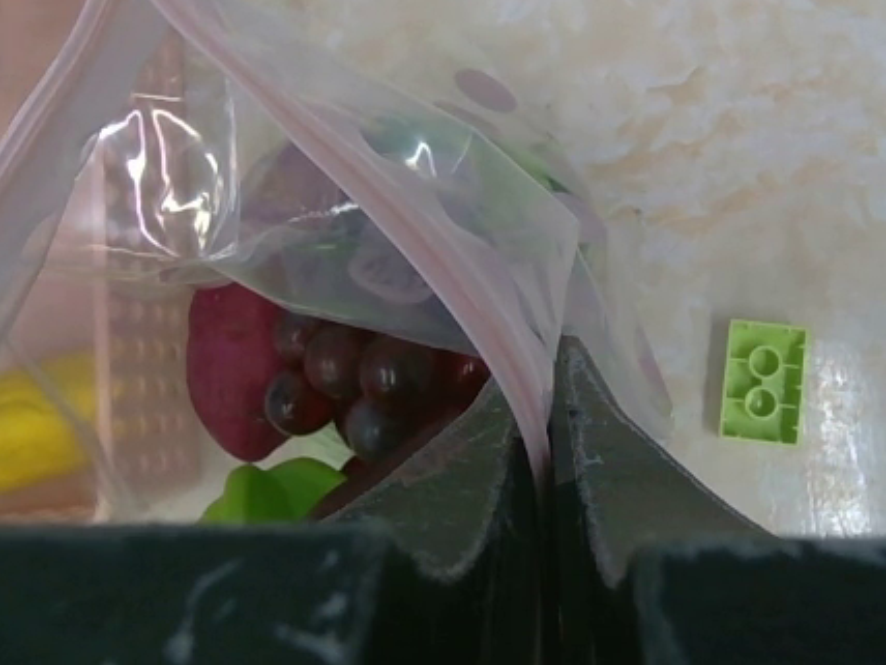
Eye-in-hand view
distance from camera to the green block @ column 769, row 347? I'd say 36.0 cm.
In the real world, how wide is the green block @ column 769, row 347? 3.1 cm, roughly.
